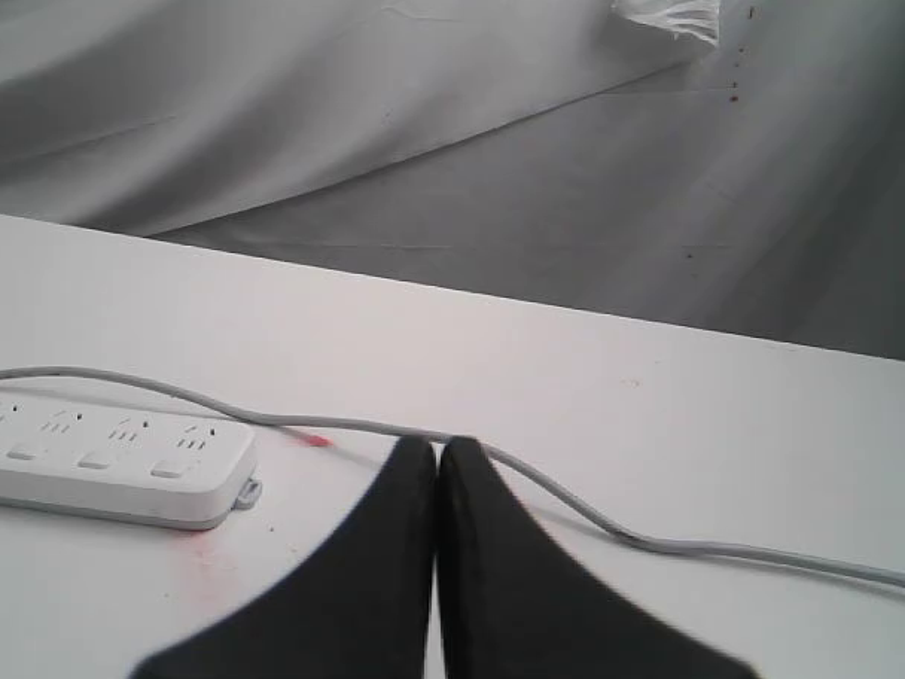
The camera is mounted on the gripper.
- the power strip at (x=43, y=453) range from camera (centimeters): 41.5
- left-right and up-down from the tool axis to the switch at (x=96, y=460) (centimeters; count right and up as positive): -18.3, -14.3
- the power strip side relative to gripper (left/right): left
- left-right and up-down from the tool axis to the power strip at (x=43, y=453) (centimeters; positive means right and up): -21.3, -14.1
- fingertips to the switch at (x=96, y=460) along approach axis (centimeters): 26.0
